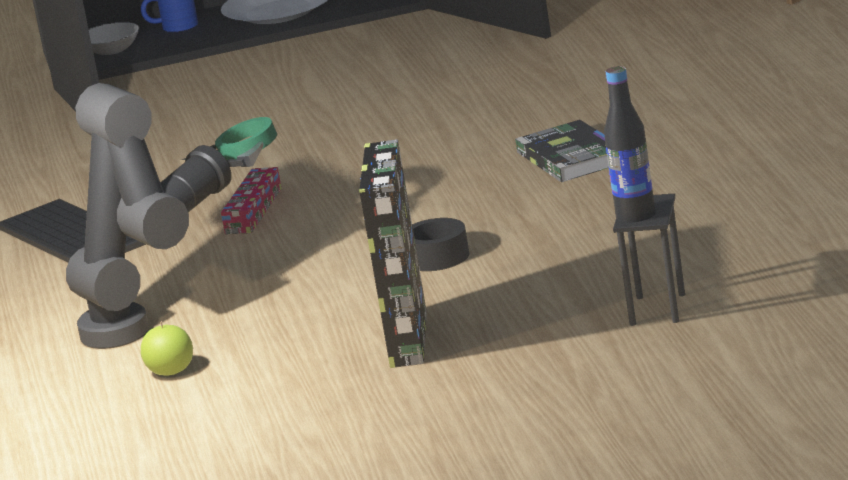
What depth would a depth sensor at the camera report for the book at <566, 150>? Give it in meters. 5.30
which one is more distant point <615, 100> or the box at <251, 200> box at <251, 200>
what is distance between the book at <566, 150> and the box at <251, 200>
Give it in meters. 0.54
